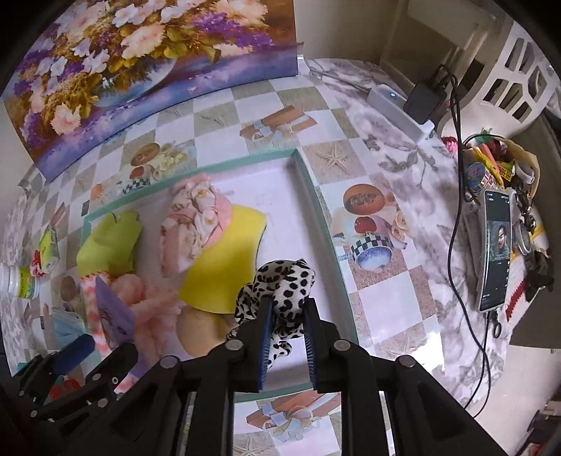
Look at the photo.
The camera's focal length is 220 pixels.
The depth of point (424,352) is 188 mm.
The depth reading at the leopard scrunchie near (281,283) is 116 mm.
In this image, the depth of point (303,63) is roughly 312 mm.
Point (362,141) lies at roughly 257 mm from the camera.
